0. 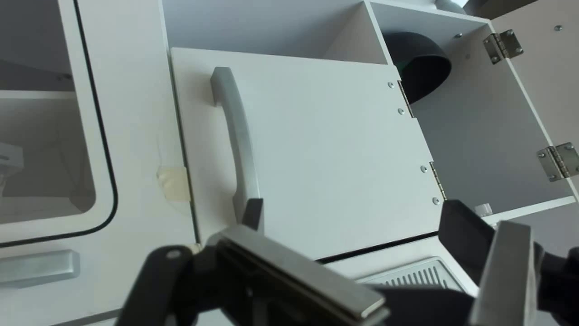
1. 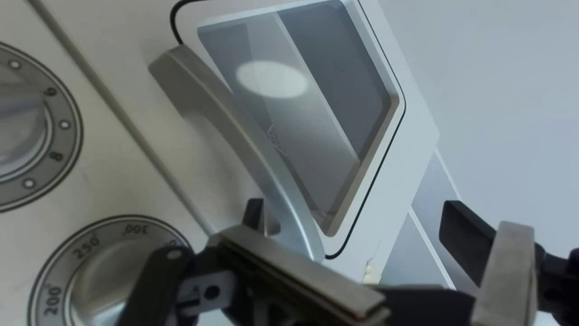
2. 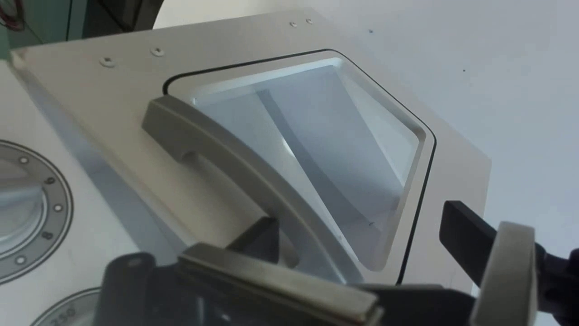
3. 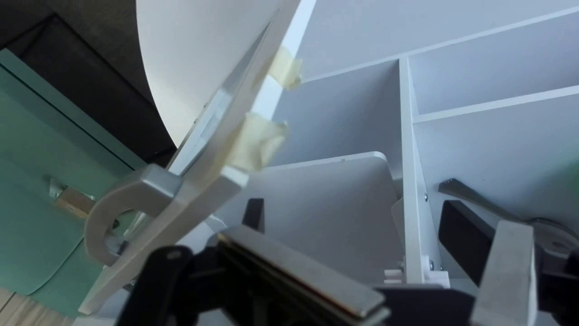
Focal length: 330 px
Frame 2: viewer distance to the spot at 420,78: 395mm
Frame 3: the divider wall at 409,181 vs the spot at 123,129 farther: the spot at 123,129
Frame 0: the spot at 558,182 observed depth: 454mm
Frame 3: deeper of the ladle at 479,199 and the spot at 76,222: the spot at 76,222
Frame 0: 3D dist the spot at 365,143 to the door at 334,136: 33mm
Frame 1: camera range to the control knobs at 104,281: 116mm
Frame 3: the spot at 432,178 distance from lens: 315mm
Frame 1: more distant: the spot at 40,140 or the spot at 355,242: the spot at 355,242
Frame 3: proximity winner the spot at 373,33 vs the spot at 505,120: the spot at 505,120
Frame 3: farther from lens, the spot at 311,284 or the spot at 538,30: the spot at 538,30
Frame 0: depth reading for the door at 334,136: 301mm
